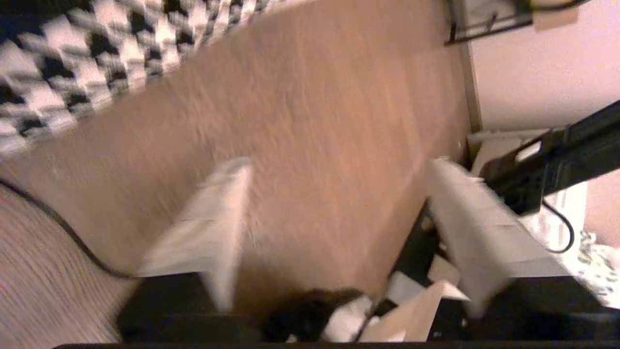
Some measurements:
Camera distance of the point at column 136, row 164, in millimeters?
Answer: 589 millimeters
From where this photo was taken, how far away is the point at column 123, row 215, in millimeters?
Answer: 567 millimeters
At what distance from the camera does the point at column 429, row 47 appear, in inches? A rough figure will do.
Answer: 68 inches
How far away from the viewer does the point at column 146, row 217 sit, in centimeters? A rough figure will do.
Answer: 60 centimeters
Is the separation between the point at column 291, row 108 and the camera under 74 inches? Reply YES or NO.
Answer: YES
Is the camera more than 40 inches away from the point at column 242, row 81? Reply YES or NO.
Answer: NO
